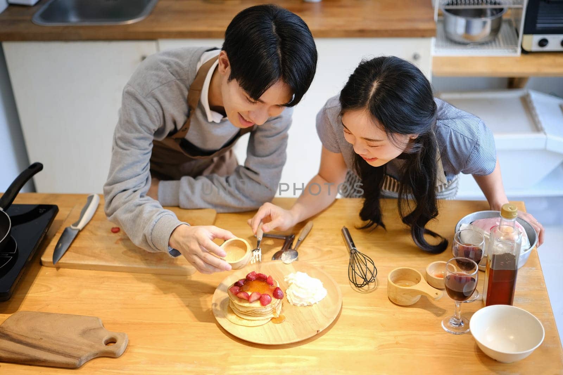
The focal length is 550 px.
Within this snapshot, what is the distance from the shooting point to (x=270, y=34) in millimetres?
1177

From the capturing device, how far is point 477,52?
2488mm

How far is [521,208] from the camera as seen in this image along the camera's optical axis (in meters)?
1.53

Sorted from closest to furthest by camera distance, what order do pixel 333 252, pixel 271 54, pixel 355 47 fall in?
pixel 271 54 < pixel 333 252 < pixel 355 47

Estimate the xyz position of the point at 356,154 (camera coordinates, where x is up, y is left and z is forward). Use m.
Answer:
(0.09, -0.20, 1.46)

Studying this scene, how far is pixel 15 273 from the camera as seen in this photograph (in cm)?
131

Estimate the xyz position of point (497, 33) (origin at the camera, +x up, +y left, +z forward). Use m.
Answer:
(0.72, -1.01, 2.55)

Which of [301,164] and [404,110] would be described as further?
[301,164]

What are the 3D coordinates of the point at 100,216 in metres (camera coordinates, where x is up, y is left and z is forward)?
(-0.08, 0.51, 1.56)

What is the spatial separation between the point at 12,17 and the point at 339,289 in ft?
6.67

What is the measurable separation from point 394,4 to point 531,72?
0.66 meters

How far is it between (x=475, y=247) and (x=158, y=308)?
73cm

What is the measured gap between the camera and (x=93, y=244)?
1450 millimetres

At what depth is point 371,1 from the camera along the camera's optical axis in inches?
98.0

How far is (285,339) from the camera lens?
1.15 meters

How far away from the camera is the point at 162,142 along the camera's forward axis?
5.44 ft

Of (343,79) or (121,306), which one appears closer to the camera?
(121,306)

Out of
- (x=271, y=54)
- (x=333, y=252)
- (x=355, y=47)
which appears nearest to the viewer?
(x=271, y=54)

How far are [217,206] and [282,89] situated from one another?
1.58ft

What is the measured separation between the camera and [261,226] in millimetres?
1434

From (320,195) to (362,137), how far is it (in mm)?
320

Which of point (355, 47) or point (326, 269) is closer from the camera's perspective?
point (326, 269)

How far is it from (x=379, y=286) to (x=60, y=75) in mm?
1821
